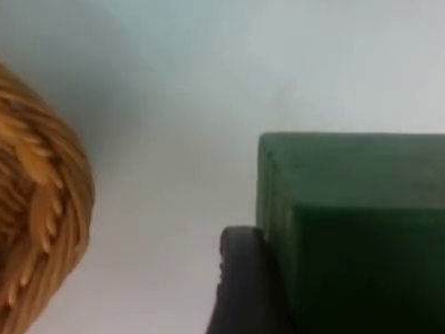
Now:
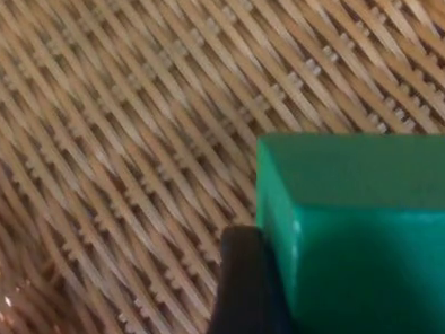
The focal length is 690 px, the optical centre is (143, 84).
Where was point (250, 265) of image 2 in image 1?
on the gripper
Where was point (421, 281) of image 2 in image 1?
moved
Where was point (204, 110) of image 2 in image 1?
out of view
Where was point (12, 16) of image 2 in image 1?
out of view
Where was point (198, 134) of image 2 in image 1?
out of view
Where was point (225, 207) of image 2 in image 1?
out of view
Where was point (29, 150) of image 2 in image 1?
out of view
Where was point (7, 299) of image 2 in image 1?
out of view
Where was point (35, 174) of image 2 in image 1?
out of view
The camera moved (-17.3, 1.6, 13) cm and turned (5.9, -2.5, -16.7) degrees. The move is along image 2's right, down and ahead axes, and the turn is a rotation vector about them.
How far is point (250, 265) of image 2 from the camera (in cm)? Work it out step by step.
Same point in image 1: it moves with the camera, so can't triangulate
Estimated depth ≈ 10.0 cm
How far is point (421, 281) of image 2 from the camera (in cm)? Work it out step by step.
Same point in image 1: it moved, so can't triangulate
Estimated depth ≈ 8.8 cm
